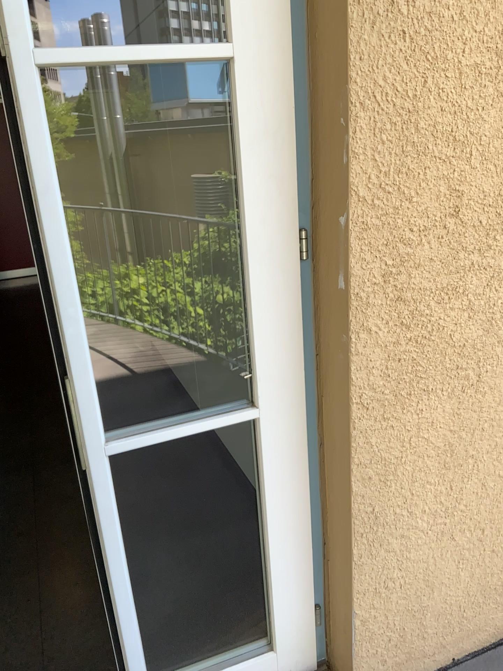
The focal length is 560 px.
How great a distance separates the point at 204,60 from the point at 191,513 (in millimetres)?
1888

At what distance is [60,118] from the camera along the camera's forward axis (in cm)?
104

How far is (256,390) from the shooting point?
134cm

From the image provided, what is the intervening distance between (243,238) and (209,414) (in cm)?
42

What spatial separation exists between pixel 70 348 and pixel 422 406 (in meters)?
0.82

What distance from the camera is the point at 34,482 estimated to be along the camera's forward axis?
2.79 meters

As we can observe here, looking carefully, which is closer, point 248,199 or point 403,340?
point 248,199

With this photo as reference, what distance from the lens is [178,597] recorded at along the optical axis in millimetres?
1997

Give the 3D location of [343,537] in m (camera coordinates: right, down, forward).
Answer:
(0.24, 0.54, 1.44)

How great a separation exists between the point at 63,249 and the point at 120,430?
0.46m

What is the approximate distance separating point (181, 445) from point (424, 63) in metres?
2.30

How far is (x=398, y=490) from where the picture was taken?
141cm

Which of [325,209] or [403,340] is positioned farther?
[403,340]

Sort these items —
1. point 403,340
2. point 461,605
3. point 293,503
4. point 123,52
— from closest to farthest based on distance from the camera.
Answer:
point 123,52 → point 403,340 → point 293,503 → point 461,605

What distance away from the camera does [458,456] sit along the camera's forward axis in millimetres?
1449

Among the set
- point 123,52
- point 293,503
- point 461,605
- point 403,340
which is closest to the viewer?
point 123,52

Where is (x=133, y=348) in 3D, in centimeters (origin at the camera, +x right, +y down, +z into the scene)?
(-92, 16, 440)

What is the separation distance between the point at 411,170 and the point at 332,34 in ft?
0.99

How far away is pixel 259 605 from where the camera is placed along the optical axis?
189 centimetres

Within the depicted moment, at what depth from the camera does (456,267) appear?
1.26m

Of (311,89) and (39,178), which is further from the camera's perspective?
(311,89)

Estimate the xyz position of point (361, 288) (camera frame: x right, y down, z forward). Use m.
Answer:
(0.23, -0.08, 1.17)

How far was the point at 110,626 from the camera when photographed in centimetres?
149
